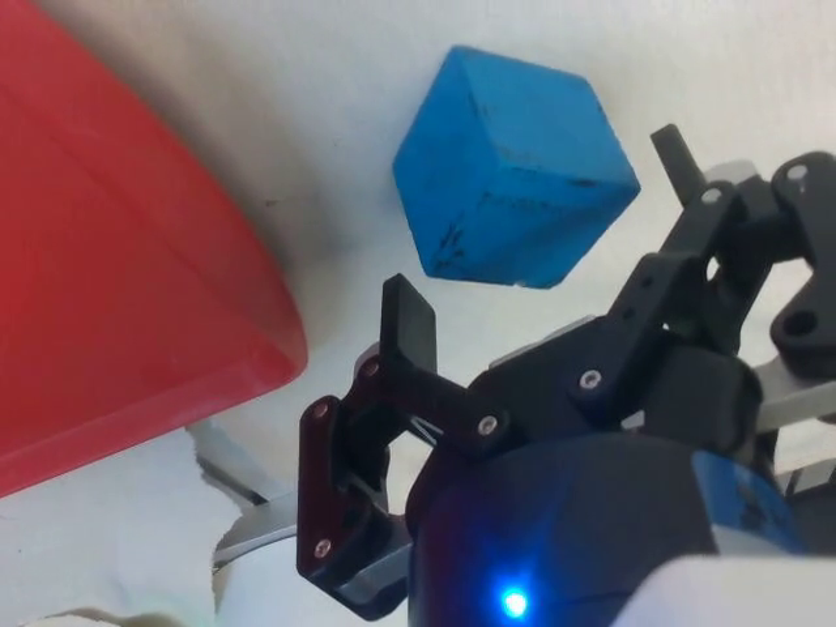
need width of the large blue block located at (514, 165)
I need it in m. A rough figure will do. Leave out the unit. 0.07
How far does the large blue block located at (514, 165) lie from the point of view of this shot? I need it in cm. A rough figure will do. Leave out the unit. 21
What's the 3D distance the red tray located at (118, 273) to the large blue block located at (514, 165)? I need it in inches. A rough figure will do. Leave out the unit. 6
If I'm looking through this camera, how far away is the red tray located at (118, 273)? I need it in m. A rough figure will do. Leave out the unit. 0.28
